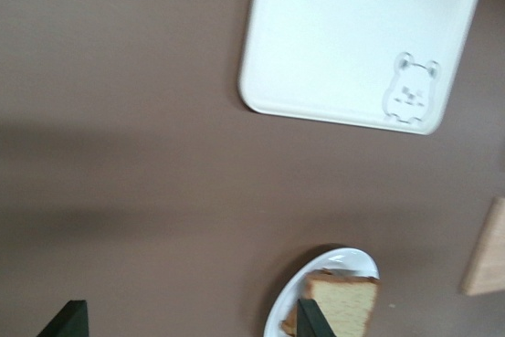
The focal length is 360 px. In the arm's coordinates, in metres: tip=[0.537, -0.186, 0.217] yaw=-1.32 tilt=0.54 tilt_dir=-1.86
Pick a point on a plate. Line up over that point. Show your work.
Plate: pixel (352, 260)
Going straight down, the gripper lands at: (103, 169)
Gap right in the image: about 0.336 m
Gap up in the image: about -0.198 m
Image right, in the arm's axes = (cos(yaw), sin(yaw)) = (cos(-1.32), sin(-1.32)) = (0.248, -0.969)
Image up, in the arm's axes = (-sin(yaw), cos(yaw)) = (0.969, 0.248)
Move = gap right * image right + gap up * image up = 0.336 * (0.248, -0.969) + (-0.198) * (0.969, 0.248) = (-0.109, -0.375) m
New position = tip + move = (0.537, -0.186) + (-0.109, -0.375) = (0.428, -0.561) m
Distance to move = sqrt((-0.109)^2 + (-0.375)^2) = 0.391 m
Lined up already (within 0.02 m)? 0.391 >= 0.02, so no
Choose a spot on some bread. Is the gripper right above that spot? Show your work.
Bread: pixel (345, 299)
Going straight down, the gripper lands at: (103, 169)
Gap right in the image: about 0.290 m
Gap up in the image: about -0.225 m
Image right, in the arm's axes = (cos(yaw), sin(yaw)) = (cos(-1.32), sin(-1.32)) = (0.248, -0.969)
Image up, in the arm's axes = (-sin(yaw), cos(yaw)) = (0.969, 0.248)
Move = gap right * image right + gap up * image up = 0.290 * (0.248, -0.969) + (-0.225) * (0.969, 0.248) = (-0.146, -0.337) m
New position = tip + move = (0.537, -0.186) + (-0.146, -0.337) = (0.391, -0.523) m
Distance to move = sqrt((-0.146)^2 + (-0.337)^2) = 0.367 m
Lined up (within 0.02 m)? 0.367 >= 0.02, so no
